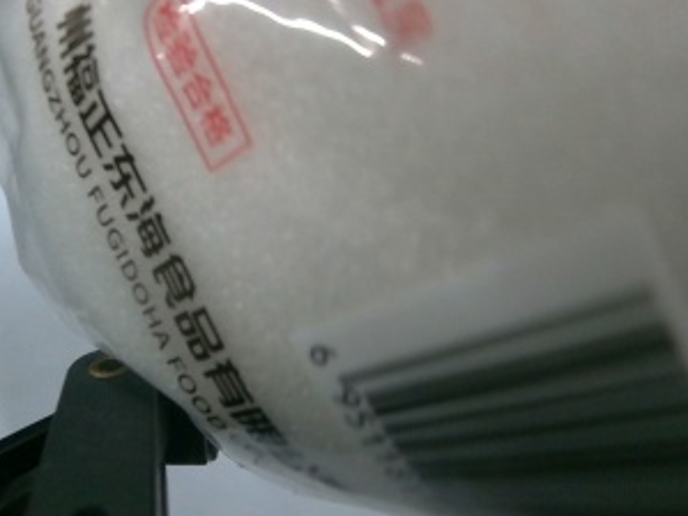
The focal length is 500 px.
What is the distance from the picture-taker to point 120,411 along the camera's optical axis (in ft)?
0.226

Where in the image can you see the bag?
(383, 210)

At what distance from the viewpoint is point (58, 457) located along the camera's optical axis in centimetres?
6.0

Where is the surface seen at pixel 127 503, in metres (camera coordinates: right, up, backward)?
(-0.025, -0.029, -0.056)

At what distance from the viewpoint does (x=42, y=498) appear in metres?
0.055

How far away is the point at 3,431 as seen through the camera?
0.511 feet

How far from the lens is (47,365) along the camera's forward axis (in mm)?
172

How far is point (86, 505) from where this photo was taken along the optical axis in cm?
5.5

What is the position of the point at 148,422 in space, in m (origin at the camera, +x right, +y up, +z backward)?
(-0.027, -0.023, -0.068)

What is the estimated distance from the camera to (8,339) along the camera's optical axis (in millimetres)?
180

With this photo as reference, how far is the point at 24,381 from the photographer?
168mm
